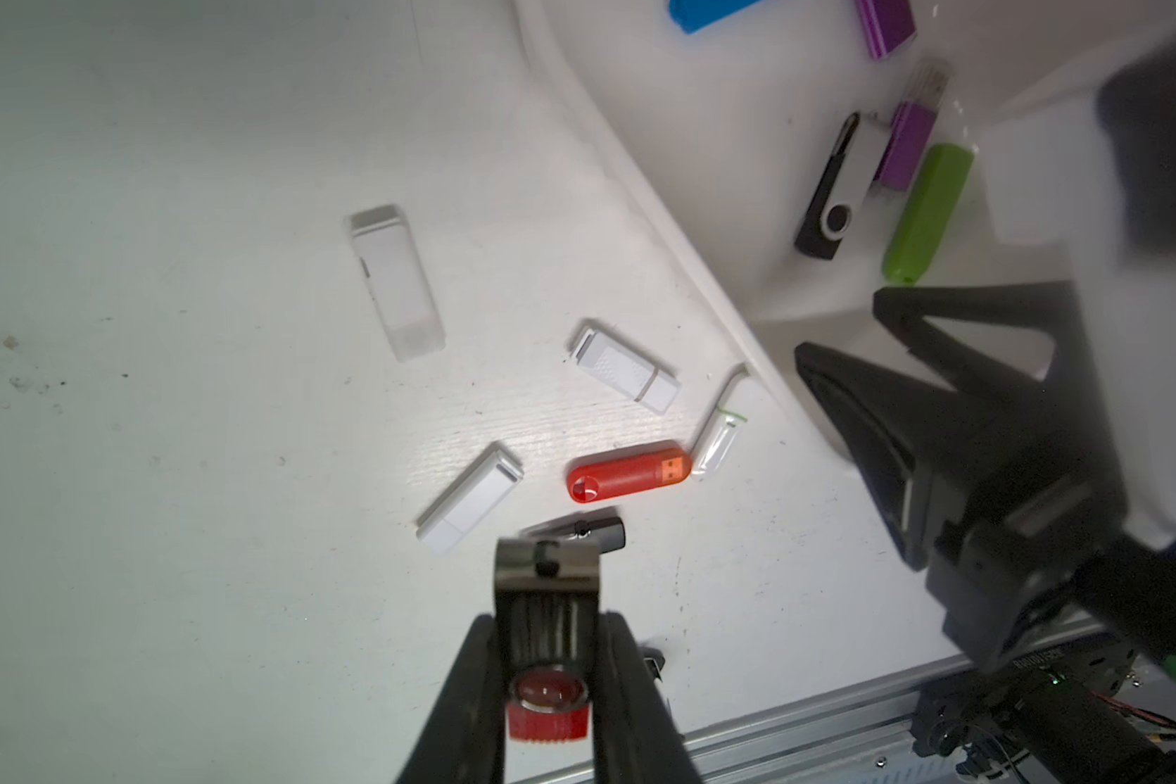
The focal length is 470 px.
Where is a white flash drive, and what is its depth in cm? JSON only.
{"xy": [607, 359], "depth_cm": 21.3}
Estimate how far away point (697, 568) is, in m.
0.277
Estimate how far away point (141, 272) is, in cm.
17.4
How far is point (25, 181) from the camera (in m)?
0.158
